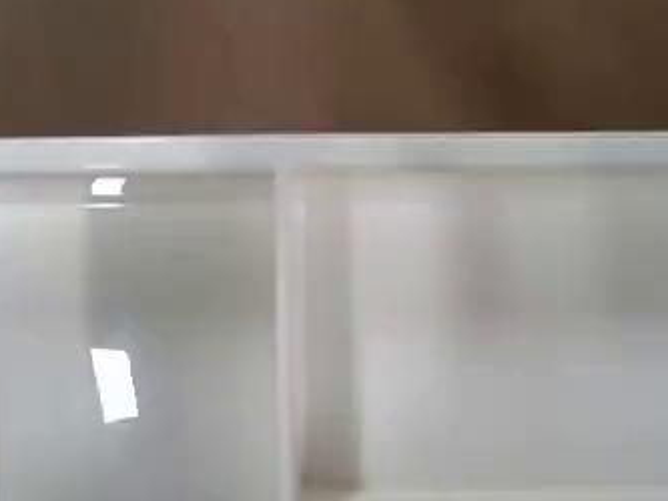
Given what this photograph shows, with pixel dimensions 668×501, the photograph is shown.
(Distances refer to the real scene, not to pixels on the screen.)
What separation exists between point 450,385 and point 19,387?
3.71 inches

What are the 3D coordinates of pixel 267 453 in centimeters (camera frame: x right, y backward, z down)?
(-1.5, -16.8, 4.5)

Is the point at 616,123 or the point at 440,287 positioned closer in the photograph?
the point at 440,287

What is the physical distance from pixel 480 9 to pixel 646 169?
1.073 ft

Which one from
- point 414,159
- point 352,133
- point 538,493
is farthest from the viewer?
point 352,133

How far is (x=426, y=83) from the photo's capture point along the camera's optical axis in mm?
432

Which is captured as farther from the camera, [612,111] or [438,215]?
[612,111]

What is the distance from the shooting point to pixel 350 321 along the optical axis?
0.168 meters

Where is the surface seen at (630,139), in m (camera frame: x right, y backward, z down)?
(0.051, -0.136, -0.019)

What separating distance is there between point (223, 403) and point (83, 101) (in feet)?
0.933

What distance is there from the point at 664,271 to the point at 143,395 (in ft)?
0.384

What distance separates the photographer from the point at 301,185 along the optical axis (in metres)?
0.165

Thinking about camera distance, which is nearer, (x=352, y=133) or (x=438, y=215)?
(x=438, y=215)

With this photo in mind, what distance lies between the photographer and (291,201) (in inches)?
6.20

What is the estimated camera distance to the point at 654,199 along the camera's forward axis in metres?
0.167

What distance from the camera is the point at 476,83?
0.435 meters

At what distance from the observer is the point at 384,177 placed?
0.543 feet

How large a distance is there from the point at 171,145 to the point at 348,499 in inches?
3.24

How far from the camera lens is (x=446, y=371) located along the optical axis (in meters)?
0.168

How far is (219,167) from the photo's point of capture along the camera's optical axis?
138 mm

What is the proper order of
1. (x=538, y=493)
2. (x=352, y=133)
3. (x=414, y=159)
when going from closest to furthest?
(x=414, y=159)
(x=538, y=493)
(x=352, y=133)

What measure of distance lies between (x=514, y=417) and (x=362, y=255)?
49 mm

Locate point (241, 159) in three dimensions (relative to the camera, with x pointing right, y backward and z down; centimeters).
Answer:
(-1.6, -13.7, -1.6)
